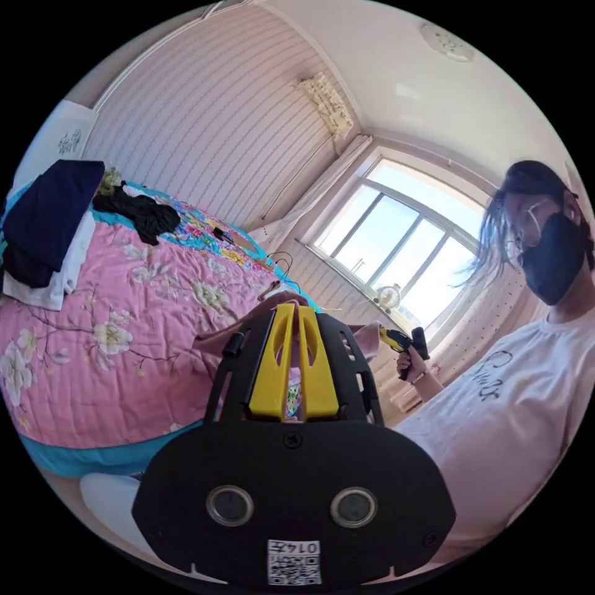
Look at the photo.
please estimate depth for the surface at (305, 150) 1859 mm or so.
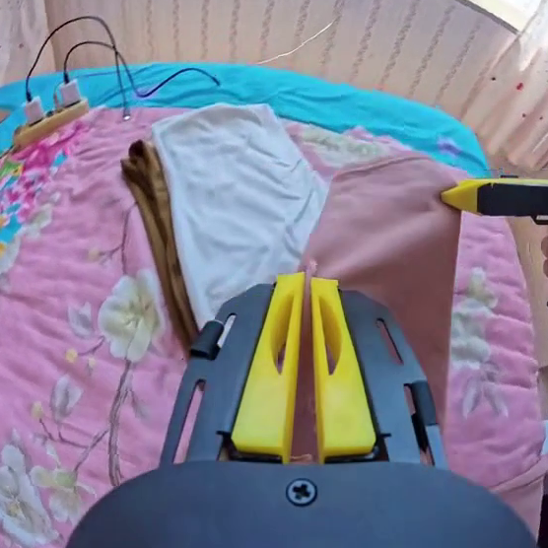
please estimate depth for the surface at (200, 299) 295 mm or so.
